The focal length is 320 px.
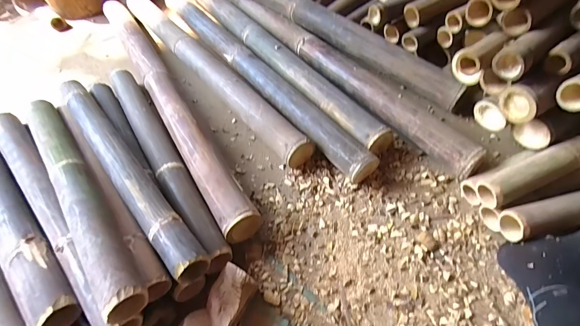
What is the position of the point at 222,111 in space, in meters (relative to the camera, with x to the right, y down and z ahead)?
(-0.181, -0.141, 0.867)

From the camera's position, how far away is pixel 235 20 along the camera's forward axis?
1008 millimetres

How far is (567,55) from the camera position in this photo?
52.4cm

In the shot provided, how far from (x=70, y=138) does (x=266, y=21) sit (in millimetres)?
621

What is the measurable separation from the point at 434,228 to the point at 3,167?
2.938ft

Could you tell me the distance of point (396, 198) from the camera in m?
0.66

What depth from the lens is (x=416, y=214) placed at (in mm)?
637

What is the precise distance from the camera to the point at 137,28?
1047 millimetres

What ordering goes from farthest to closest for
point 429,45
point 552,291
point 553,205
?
1. point 429,45
2. point 553,205
3. point 552,291

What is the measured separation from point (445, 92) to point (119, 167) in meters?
0.72

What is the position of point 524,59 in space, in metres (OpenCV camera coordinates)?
(0.403, -0.178, 0.522)

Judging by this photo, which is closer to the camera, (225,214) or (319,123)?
(225,214)

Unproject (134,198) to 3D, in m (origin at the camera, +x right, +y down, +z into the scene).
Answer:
(-0.283, 0.063, 0.599)

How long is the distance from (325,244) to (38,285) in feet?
1.56

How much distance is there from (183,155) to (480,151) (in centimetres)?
62.1

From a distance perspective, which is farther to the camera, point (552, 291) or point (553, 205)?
point (553, 205)

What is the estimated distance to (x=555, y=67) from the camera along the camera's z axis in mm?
548

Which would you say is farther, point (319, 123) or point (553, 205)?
point (319, 123)

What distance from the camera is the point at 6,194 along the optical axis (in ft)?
2.14

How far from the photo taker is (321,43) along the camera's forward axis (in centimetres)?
88.9

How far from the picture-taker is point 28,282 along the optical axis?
532 millimetres

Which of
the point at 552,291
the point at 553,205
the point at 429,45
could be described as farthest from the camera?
the point at 429,45

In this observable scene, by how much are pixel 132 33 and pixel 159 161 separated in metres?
0.55
